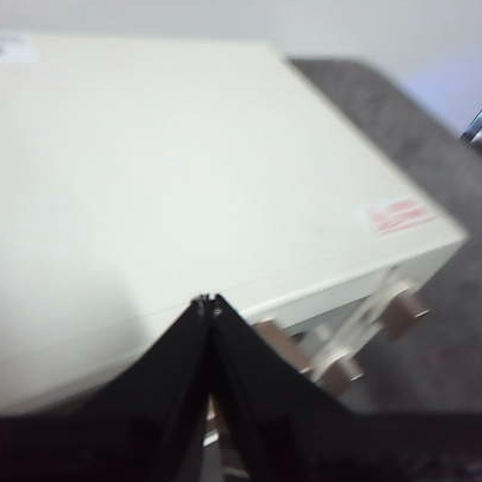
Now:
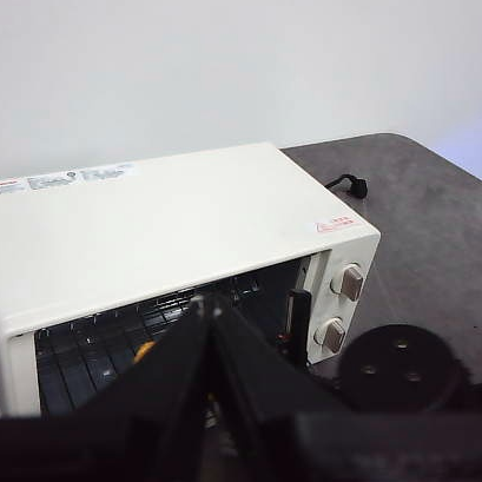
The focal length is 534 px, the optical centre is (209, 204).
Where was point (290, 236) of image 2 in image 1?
[332, 237]
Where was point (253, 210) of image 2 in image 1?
[260, 172]
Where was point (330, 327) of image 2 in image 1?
[332, 364]
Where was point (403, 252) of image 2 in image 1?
hidden
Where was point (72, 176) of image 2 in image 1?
out of view
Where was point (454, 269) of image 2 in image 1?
hidden
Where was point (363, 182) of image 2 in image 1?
hidden
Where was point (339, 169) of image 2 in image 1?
hidden
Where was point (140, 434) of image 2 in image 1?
on the gripper
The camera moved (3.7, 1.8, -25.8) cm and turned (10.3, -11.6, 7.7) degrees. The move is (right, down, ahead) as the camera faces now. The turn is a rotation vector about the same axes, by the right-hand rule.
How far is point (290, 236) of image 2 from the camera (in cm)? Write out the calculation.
Match in image 1: (332, 237)
Lens distortion: small
With the camera's turn undone = (332, 237) rotated by (-10.3, 11.6, -7.7) degrees = (469, 315)
Disparity in x = 469 − 290 = 179 px
Pixels from centre = 469 − 209 = 260 px
Depth = (focal length × move right − pixels from centre × move ahead) / disparity = (534 × 3.7 − 260 × (-25.8)) / 179 = (1975.8 − (-6708)) / 179 = 8683.8 / 179 = 48.5 cm
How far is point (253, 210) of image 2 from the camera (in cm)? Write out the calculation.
Match in image 1: (260, 172)
Lens distortion: small
With the camera's turn undone = (260, 172) rotated by (-10.3, 11.6, -7.7) degrees = (375, 255)
Disparity in x = 375 − 253 = 122 px
Pixels from centre = 375 − 209 = 166 px
Depth = (focal length × move right − pixels from centre × move ahead) / disparity = (534 × 3.7 − 166 × (-25.8)) / 122 = (1975.8 − (-4282.8)) / 122 = 6258.6 / 122 = 51.3 cm
